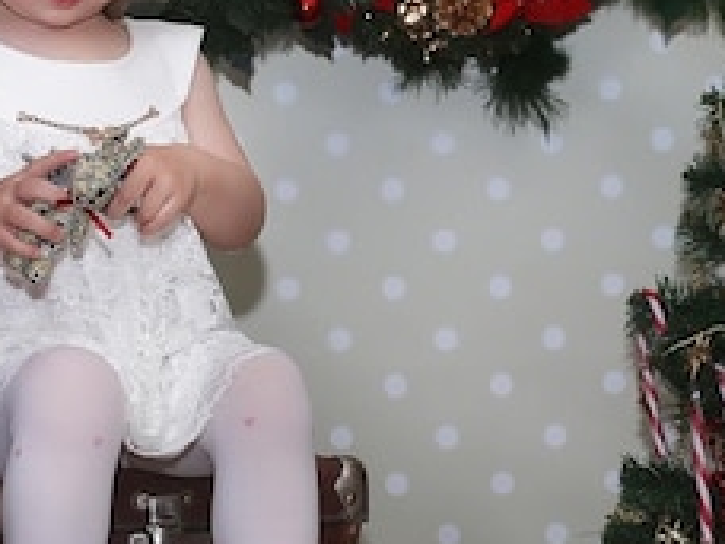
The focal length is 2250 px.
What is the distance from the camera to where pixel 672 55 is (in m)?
2.69

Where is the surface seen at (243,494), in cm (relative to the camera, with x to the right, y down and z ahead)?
(-10, 19, 197)

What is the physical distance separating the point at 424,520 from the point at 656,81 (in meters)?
0.60

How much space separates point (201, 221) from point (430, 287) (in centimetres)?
60

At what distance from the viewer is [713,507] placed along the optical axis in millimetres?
2357

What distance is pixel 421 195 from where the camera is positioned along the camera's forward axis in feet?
8.89

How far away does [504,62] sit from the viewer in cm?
263

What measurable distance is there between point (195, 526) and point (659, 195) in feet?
2.91

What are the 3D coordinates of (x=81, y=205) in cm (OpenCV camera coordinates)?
(-24, -6, 197)

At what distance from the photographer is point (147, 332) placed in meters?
2.09

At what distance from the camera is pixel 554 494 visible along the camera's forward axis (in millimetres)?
2704

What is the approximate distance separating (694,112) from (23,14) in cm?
89

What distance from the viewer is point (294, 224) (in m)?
2.73

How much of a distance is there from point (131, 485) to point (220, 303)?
239 millimetres

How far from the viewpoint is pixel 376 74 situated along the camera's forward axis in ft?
8.88

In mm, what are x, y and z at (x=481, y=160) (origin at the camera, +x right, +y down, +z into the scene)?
(143, -134, 2704)

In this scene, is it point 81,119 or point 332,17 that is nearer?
point 81,119

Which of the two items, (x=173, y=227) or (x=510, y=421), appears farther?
(x=510, y=421)

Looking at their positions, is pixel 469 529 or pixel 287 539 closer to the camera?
pixel 287 539

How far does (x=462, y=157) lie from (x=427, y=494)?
41 cm

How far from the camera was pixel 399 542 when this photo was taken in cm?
272
